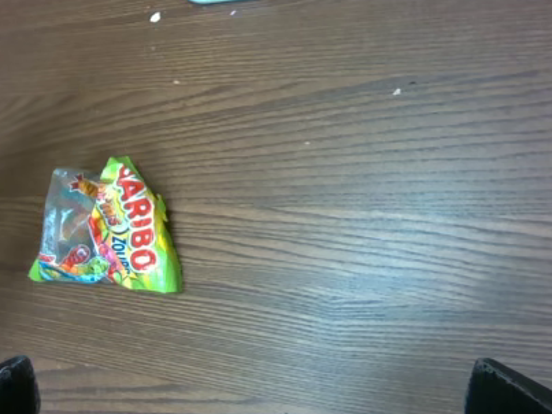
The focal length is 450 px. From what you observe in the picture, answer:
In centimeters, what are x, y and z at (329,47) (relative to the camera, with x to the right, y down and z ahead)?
(4.8, -14.7, 41.8)

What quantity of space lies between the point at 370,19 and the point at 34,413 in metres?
0.41

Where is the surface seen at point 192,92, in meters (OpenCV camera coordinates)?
(-0.085, -0.115, 0.446)

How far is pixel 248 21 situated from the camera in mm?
447

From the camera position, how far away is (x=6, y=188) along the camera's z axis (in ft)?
1.59

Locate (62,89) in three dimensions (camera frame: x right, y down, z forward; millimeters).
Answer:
(-244, -133, 494)

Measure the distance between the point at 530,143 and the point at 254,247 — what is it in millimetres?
235

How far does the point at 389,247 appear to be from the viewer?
36.4cm

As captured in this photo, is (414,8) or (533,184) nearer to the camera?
(533,184)

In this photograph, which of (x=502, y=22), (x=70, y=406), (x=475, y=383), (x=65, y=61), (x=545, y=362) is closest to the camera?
(x=475, y=383)

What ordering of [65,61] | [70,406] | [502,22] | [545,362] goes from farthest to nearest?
[65,61] > [70,406] > [502,22] > [545,362]

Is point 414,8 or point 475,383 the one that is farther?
point 414,8

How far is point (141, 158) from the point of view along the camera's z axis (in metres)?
0.45

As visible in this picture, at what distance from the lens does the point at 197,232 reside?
16.18 inches

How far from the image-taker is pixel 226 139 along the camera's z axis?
1.392ft

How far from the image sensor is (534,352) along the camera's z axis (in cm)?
32.3

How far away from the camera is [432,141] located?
0.37m

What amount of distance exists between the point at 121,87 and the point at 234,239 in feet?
0.71

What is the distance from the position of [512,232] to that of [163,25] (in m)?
0.39

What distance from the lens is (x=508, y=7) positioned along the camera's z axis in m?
0.38

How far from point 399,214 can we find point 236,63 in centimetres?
21.5

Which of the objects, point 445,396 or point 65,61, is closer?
point 445,396

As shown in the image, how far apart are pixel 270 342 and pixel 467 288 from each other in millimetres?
161
